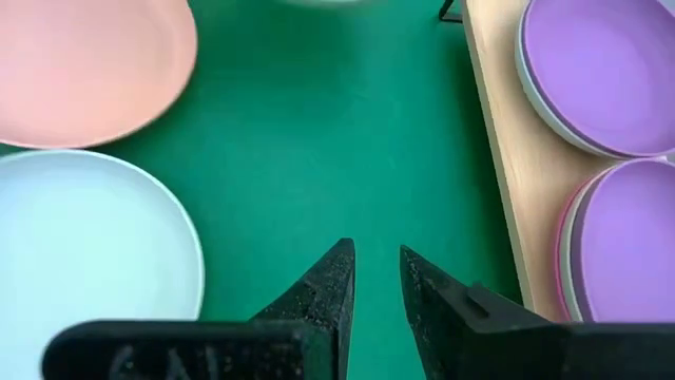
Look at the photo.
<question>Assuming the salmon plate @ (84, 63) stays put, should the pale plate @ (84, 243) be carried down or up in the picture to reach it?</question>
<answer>Up</answer>
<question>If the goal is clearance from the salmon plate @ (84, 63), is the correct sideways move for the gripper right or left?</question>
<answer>Right</answer>
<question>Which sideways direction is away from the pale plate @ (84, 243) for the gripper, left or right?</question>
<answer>Right</answer>
